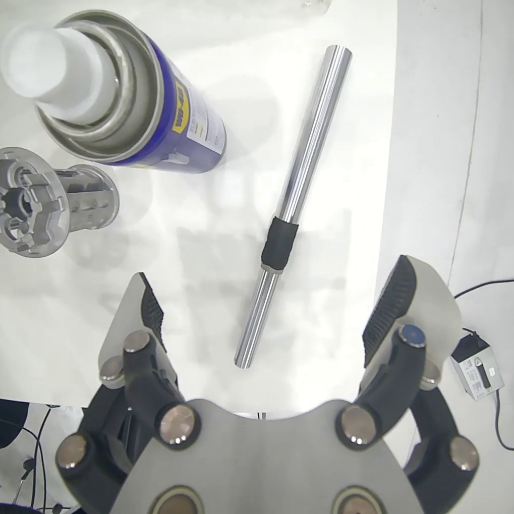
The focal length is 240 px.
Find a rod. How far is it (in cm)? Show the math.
Position in the image: (312, 142)
Edge pixels: (239, 368), (340, 46)
Apparent size = √((340 - 239)² + (368 - 46)²) = 337 px
Actual size ≈ 23.7 cm
Depth = focal length · actual size / apparent size = 240 · 23.7 / 337 = 16.9 cm
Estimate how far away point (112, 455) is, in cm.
6.7
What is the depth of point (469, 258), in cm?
79.2
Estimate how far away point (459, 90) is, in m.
0.667
